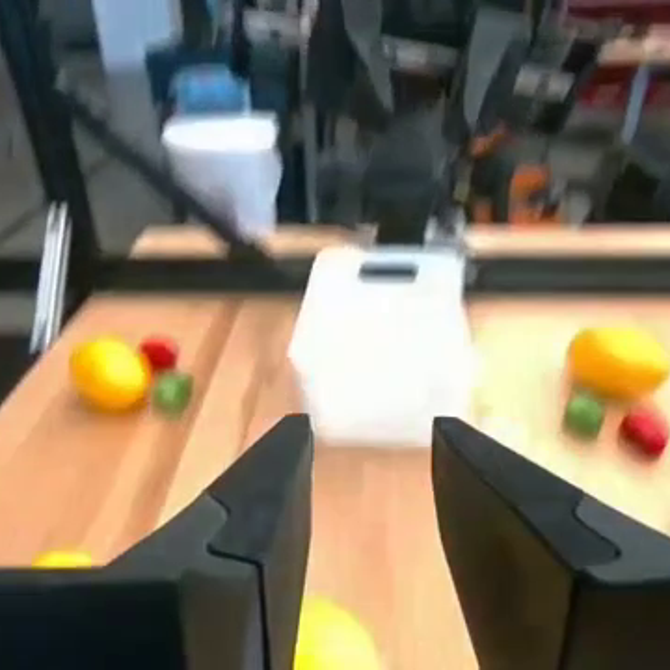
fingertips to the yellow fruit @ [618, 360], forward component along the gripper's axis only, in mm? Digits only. 355
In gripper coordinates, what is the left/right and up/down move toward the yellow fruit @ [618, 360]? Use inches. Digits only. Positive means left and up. -9.2, -5.2
